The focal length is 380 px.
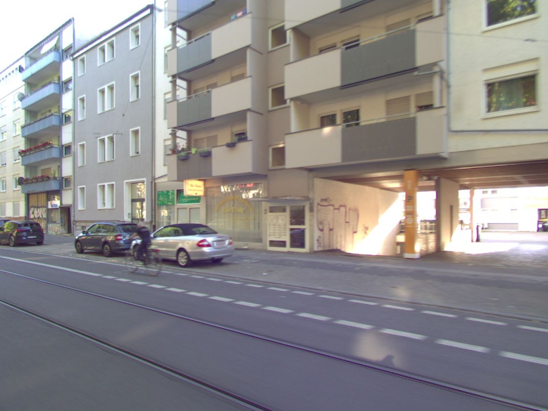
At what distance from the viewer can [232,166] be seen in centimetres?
1731

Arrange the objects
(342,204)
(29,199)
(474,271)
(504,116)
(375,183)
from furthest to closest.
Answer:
1. (29,199)
2. (375,183)
3. (342,204)
4. (504,116)
5. (474,271)

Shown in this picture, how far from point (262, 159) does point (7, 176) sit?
114ft

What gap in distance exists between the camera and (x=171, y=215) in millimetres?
22247

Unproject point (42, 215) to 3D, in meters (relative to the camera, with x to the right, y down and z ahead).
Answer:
(-21.34, 0.86, 32.99)

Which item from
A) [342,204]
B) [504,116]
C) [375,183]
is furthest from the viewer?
[375,183]

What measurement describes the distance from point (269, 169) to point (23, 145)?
3070 centimetres

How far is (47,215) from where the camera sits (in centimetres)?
3229

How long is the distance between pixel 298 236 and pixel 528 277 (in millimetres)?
11391

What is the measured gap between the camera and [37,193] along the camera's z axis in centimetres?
3374

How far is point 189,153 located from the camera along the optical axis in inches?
832

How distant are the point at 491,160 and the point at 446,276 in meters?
4.91

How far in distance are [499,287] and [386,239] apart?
15.6 metres

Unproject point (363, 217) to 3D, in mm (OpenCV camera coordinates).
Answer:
(4686, 610, 20784)

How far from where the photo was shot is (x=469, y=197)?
77.9 ft

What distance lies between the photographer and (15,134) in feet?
123

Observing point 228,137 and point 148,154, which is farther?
point 148,154

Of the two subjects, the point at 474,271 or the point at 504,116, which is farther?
the point at 504,116

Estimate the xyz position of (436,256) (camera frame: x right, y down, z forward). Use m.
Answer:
(5.93, 1.81, 14.62)

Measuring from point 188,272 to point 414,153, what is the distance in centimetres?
814

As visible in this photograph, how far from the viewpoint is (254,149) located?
56.7ft

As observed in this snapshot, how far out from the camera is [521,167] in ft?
49.2

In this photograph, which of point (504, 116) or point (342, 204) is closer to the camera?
point (504, 116)
